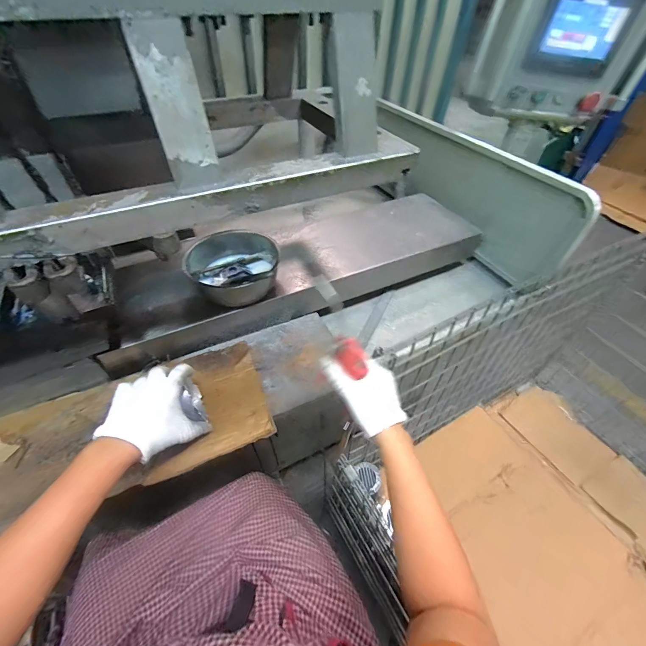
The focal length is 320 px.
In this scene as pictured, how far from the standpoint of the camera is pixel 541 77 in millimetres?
703

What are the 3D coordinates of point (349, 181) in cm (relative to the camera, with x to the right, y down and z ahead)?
(4.0, -21.6, 48.3)

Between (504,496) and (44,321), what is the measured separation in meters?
1.215

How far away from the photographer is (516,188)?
30.02 inches

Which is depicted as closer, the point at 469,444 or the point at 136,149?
the point at 136,149

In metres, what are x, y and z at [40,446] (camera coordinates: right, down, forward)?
(-0.449, 0.196, 0.504)

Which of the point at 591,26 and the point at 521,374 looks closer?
the point at 591,26

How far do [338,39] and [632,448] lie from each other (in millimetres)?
1589

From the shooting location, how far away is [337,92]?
42.3cm

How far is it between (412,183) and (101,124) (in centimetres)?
86.5

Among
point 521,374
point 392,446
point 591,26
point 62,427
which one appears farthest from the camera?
point 521,374

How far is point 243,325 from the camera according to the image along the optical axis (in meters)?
0.680

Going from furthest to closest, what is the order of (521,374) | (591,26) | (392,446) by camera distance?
(521,374)
(591,26)
(392,446)

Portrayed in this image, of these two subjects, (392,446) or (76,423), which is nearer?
(392,446)

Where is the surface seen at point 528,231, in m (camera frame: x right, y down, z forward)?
(0.498, -0.222, 0.769)

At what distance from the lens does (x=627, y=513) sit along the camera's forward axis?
1037 millimetres

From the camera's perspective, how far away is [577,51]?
67.1cm

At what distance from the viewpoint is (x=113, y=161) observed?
681 mm

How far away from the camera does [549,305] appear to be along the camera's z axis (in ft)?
2.688

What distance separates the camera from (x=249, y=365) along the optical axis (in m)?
0.611

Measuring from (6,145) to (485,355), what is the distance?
103.1 cm

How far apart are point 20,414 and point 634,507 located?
168.2 centimetres

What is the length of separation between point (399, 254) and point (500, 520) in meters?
0.834
